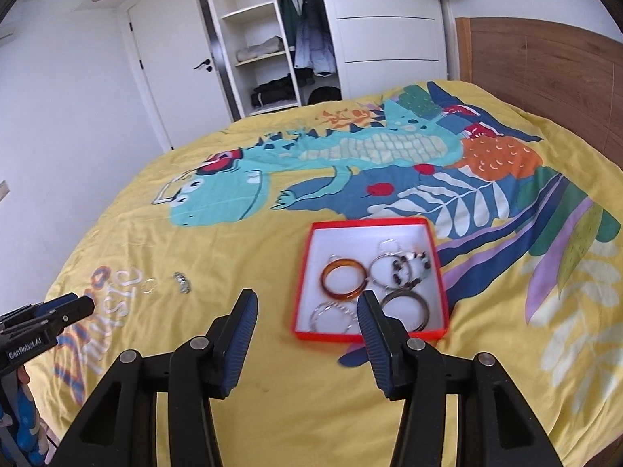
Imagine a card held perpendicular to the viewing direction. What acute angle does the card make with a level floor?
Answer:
48°
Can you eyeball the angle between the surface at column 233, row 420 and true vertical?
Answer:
90°
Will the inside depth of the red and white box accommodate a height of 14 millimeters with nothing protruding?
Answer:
yep
